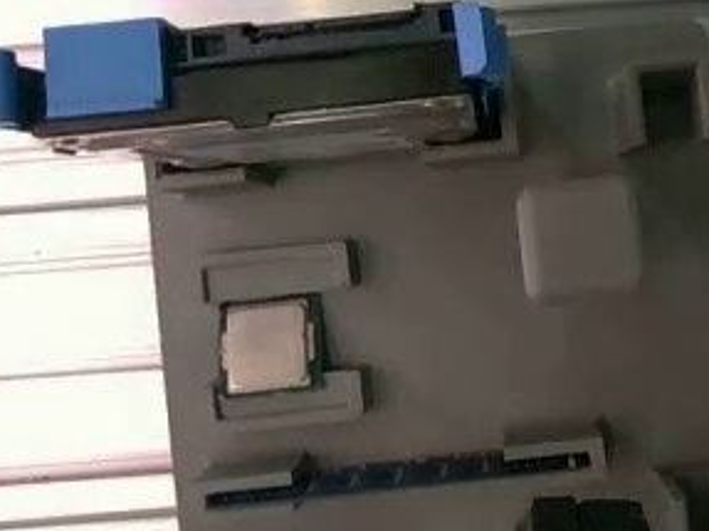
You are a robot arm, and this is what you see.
the disk at (253, 70) further than 10 cm from cam yes
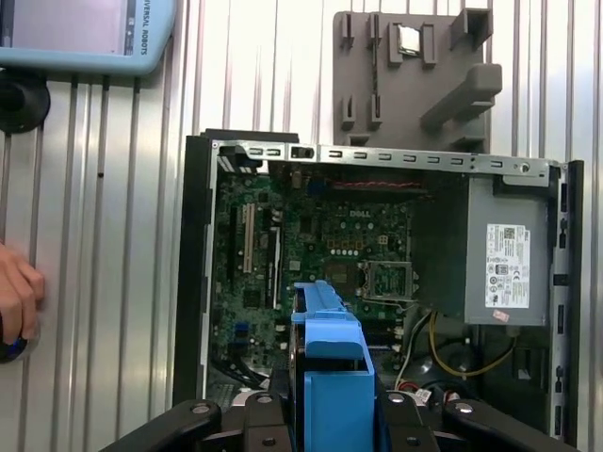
the grey power supply at (504, 254) further than 20 cm from cam yes
